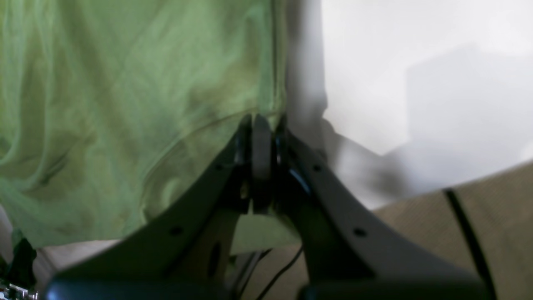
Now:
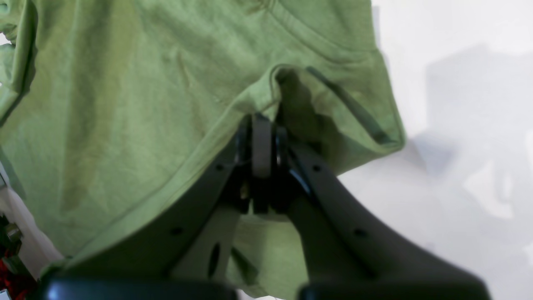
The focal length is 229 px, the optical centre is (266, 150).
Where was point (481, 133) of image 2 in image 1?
out of view
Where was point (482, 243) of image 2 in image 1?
out of view
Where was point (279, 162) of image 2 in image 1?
on the gripper
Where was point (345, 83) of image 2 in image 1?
out of view
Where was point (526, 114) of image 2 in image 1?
out of view
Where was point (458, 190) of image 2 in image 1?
out of view
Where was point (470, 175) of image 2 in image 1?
out of view
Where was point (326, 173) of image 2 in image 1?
on the gripper
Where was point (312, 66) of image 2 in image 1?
out of view
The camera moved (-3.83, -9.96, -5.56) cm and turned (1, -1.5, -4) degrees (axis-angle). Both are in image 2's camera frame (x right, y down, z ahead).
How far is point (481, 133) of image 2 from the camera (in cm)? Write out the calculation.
Match in image 1: out of view, so can't triangulate
Depth by eye ~ 10.6 cm
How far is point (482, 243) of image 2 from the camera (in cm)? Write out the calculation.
Match in image 1: out of view, so can't triangulate
Depth by eye ~ 12.4 cm
